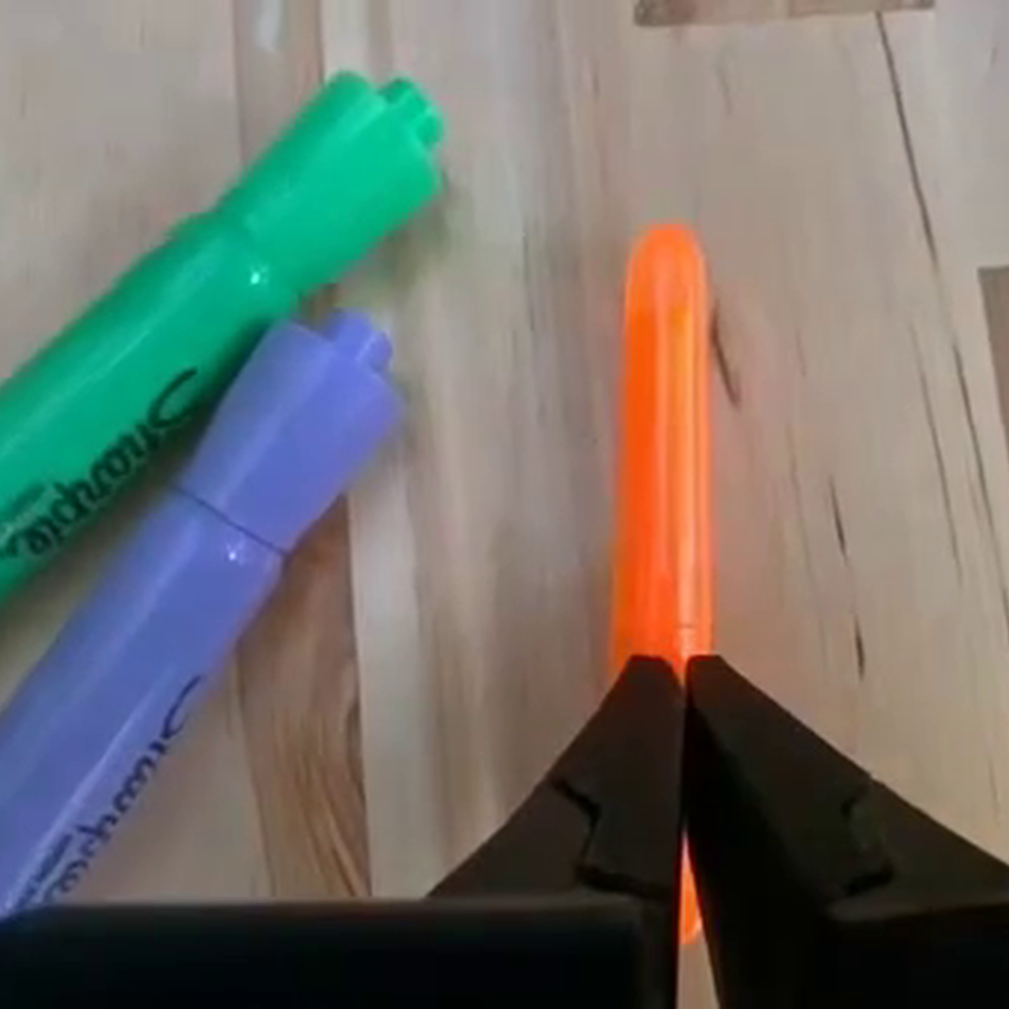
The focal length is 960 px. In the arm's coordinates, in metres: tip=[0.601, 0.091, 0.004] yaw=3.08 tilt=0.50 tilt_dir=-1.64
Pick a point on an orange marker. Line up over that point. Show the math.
Orange marker: at (668, 544)
Going straight down, the gripper lands at: (673, 698)
Offset right in the image ≈ -0.001 m
Offset up in the image ≈ 0.017 m
Image right, in the arm's axes = (cos(yaw), sin(yaw)) = (cos(3.08), sin(3.08)) = (-0.998, 0.062)
Image up, in the arm's axes = (-sin(yaw), cos(yaw)) = (-0.062, -0.998)
Move = offset right × image right + offset up × image up = -0.001 × (-0.998, 0.062) + 0.017 × (-0.062, -0.998) = (0.000, -0.017) m
Goal = tip + move = (0.601, 0.091) + (0.000, -0.017) = (0.601, 0.074) m
Distance to move = √(0.000² + (-0.017)²) = 0.017 m
Lined up before moving (within 0.02 m)? 0.017 < 0.02, so yes
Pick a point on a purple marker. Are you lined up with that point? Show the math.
Purple marker: at (30, 809)
Going straight down, the gripper lands at: (673, 698)
Offset right in the image ≈ -0.060 m
Offset up in the image ≈ -0.009 m
Image right, in the arm's axes = (cos(yaw), sin(yaw)) = (cos(3.08), sin(3.08)) = (-0.998, 0.062)
Image up, in the arm's axes = (-sin(yaw), cos(yaw)) = (-0.062, -0.998)
Move = offset right × image right + offset up × image up = -0.060 × (-0.998, 0.062) + (-0.009) × (-0.062, -0.998) = (0.060, 0.005) m
Goal = tip + move = (0.601, 0.091) + (0.060, 0.005) = (0.661, 0.096) m
Distance to move = √(0.060² + 0.005²) = 0.060 m
Lined up (within 0.02 m)? 0.060 ≥ 0.02, so no
